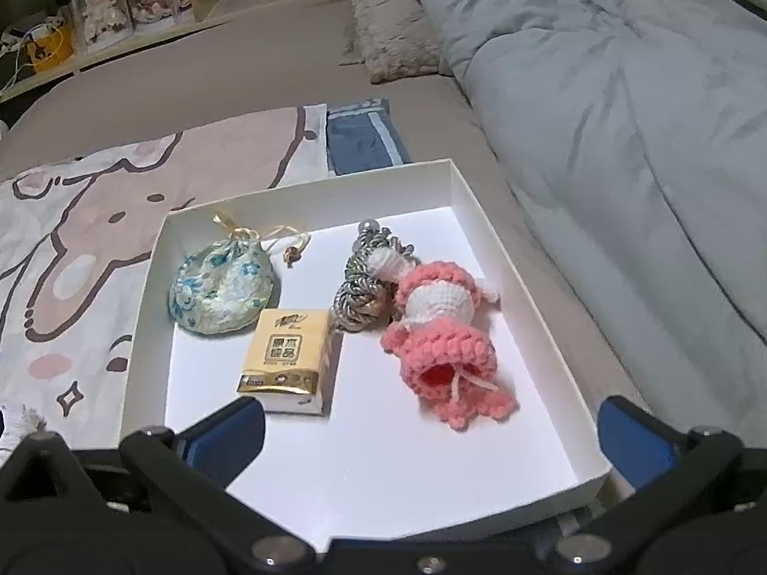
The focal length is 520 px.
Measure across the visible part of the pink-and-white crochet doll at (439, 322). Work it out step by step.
Real size: about 11.2 cm
Endpoints: (428, 262), (459, 429)
Size in the image = sqrt((459 - 428)^2 + (429 - 262)^2) = 170 px
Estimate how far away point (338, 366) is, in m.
0.36
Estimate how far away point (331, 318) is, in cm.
36.1
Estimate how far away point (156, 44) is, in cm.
99.4
